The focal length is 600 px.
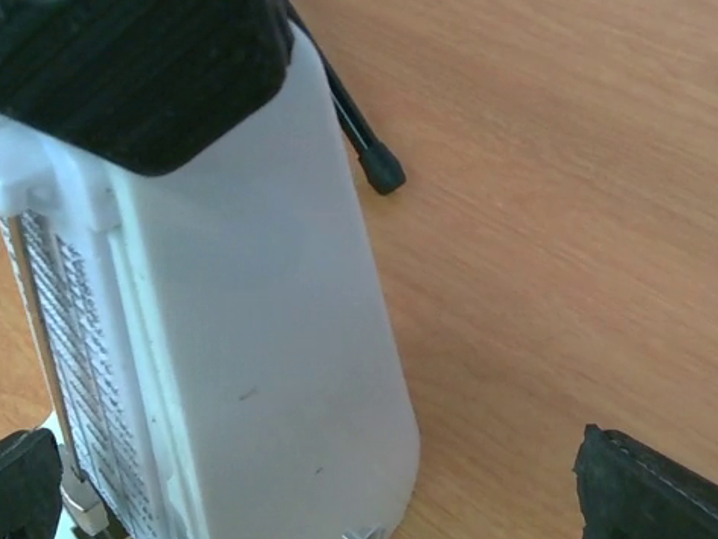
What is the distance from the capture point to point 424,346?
10.40 inches

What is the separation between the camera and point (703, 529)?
0.068 meters

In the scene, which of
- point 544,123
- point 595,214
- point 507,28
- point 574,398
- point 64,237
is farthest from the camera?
point 507,28

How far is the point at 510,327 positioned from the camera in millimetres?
274

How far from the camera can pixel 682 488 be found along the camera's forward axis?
7.4 centimetres

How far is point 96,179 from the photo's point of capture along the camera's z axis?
0.178 feet

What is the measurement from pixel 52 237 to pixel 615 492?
0.081 metres

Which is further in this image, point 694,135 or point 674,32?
point 674,32

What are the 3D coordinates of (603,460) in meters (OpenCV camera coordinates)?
(0.035, 0.028, 0.090)

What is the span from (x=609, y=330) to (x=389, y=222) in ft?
0.371

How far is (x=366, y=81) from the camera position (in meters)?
0.369

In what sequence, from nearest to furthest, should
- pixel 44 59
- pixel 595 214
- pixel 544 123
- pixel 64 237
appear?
pixel 44 59
pixel 64 237
pixel 595 214
pixel 544 123

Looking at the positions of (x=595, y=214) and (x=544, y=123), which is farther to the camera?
(x=544, y=123)

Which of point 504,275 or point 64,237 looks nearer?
point 64,237

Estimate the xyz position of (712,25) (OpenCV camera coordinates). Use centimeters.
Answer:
(25.3, -17.5, 43.9)

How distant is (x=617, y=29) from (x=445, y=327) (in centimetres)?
28.6

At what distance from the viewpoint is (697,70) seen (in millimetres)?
404

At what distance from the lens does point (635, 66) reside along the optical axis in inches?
15.84

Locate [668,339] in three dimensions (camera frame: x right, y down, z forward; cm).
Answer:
(13.9, 3.1, 27.9)

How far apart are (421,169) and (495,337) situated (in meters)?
0.106

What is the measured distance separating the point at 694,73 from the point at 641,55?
0.114 ft

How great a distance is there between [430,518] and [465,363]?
6.7 centimetres

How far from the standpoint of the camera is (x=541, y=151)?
345 millimetres
